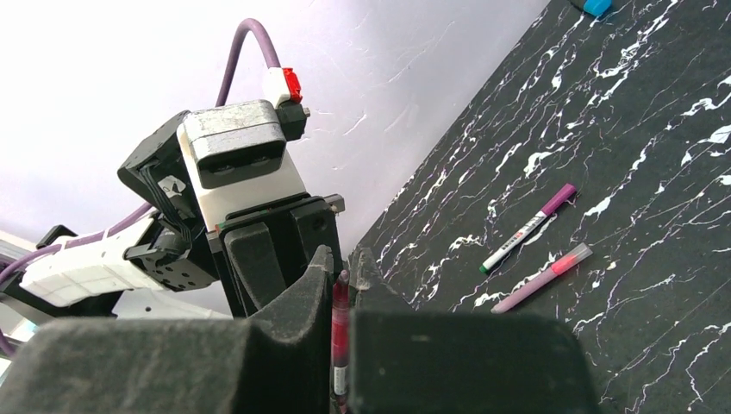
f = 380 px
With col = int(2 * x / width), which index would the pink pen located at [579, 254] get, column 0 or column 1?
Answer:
Column 1.
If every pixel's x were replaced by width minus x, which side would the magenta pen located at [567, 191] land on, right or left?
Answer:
Left.
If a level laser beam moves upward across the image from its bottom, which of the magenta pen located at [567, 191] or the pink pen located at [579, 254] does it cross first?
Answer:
The pink pen.
